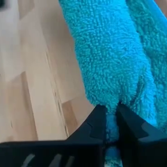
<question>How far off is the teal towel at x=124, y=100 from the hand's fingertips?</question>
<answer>1.5 cm</answer>
